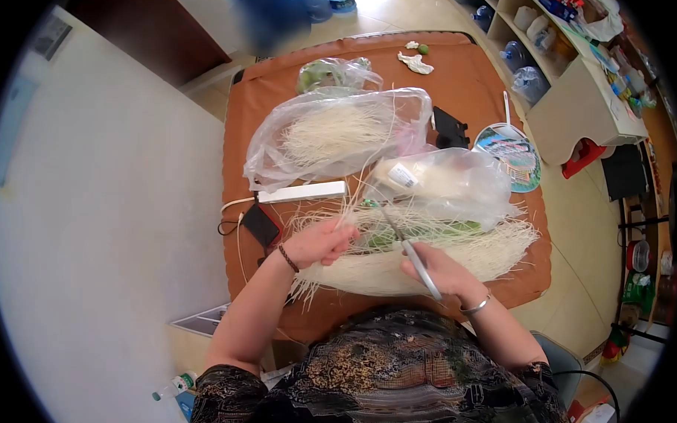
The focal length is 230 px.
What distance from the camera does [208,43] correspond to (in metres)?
1.475

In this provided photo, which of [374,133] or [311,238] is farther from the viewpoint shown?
[374,133]

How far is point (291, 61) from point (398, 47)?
1.211ft

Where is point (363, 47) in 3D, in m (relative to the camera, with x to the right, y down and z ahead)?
(0.085, -0.548, 0.621)

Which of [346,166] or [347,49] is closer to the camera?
[346,166]

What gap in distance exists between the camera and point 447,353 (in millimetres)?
211

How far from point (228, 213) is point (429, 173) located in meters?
0.553

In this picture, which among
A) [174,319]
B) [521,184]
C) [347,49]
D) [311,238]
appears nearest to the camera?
[311,238]

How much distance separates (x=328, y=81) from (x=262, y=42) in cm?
212.2

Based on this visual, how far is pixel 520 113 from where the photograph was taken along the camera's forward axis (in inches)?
46.80

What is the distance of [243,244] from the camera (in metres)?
0.595

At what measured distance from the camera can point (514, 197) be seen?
1.662 feet

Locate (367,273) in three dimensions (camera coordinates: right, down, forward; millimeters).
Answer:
(61, 130, 470)

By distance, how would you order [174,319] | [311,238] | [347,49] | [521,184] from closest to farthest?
[311,238]
[521,184]
[347,49]
[174,319]

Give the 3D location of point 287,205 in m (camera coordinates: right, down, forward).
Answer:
(-0.138, -0.016, 0.610)

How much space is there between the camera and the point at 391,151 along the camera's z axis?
1.778 ft

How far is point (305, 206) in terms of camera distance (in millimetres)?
593

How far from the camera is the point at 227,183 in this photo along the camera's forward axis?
63.5 cm

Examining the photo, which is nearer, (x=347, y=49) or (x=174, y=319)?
(x=347, y=49)

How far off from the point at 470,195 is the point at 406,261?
10.01 inches

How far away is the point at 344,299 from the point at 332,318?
6.6cm

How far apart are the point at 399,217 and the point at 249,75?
29.14 inches

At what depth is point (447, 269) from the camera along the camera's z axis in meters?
0.310
